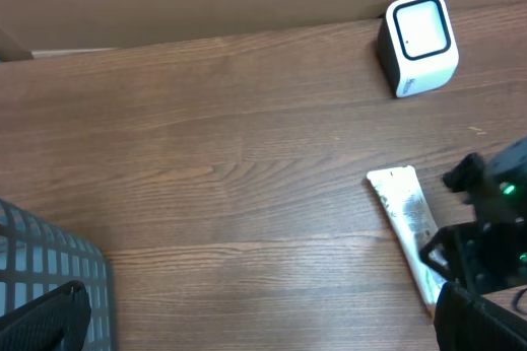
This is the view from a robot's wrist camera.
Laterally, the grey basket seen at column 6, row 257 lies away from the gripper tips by 20.8 centimeters to the left.
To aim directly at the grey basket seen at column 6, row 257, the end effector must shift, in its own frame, down.
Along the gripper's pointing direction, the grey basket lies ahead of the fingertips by 14.4 centimeters.
